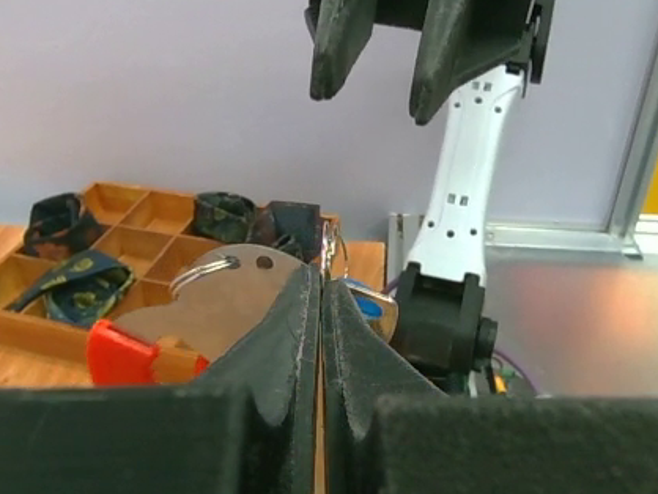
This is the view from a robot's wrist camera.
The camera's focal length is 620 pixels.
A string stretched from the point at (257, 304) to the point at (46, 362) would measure 552 millimetres.
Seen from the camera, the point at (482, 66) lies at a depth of 166 millimetres.
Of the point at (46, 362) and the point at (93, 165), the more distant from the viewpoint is the point at (93, 165).
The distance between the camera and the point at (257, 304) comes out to 156 millimetres.
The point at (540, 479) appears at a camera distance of 32 millimetres.
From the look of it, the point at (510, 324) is 668 millimetres from the camera.
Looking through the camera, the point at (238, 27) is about 700 millimetres away.
